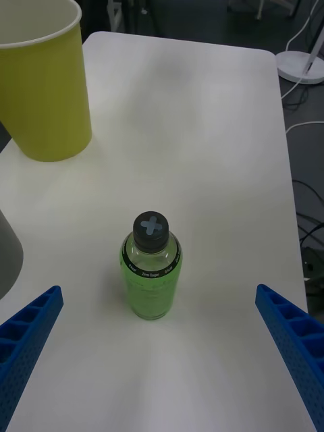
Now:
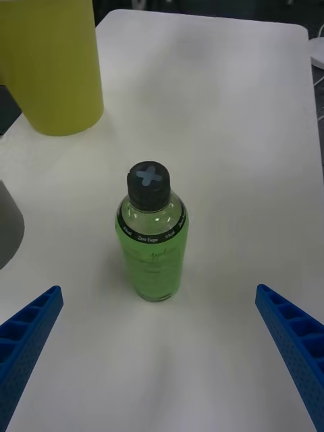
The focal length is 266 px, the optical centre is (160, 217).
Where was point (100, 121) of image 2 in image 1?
[89, 146]
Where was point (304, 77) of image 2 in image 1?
[274, 102]
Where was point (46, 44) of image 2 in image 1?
[41, 84]
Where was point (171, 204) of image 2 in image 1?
[168, 243]
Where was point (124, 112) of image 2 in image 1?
[111, 137]
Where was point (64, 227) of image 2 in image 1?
[62, 252]
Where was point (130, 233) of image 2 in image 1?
[135, 270]
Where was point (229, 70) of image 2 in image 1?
[207, 94]
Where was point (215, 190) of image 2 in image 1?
[200, 212]
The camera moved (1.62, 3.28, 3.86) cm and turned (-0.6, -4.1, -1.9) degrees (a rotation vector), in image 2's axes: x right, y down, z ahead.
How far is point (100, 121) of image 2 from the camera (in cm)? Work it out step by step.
Same point in image 1: (89, 146)
Lens distortion: small
Without the rotation = (89, 146) rotated by (0.6, 4.1, 1.9) degrees = (111, 142)
Parallax in y = 142 - 121 = 21 px
Pixels from centre = 142 - 217 = -75 px
Depth = (focal length * move down - pixels from centre * move ahead) / parallax = (266 * 3.28 - (-75) * 3.86) / 21 = (872.48 - (-289.5)) / 21 = 1161.98 / 21 = 55.3 cm
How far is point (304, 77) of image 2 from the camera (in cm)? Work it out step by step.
Same point in image 1: (274, 102)
Lens distortion: small
Without the rotation = (274, 102) rotated by (0.6, 4.1, 1.9) degrees = (302, 99)
Parallax in y = 99 - 77 = 22 px
Pixels from centre = 99 - 217 = -118 px
Depth = (focal length * move down - pixels from centre * move ahead) / parallax = (266 * 3.28 - (-118) * 3.86) / 22 = (872.48 - (-455.48)) / 22 = 1327.96 / 22 = 60.4 cm
